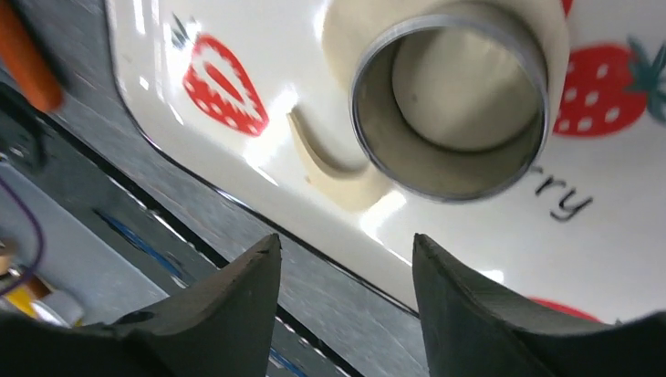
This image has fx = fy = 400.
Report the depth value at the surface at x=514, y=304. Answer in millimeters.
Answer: Approx. 79 millimeters.
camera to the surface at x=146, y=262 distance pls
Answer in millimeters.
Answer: Approx. 386 millimeters.
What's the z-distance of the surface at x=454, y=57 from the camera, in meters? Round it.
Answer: Approx. 0.14 meters.
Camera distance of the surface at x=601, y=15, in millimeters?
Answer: Approx. 113 millimeters.
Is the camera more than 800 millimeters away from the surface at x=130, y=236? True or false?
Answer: False.
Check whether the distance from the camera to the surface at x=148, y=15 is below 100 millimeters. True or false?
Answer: False.
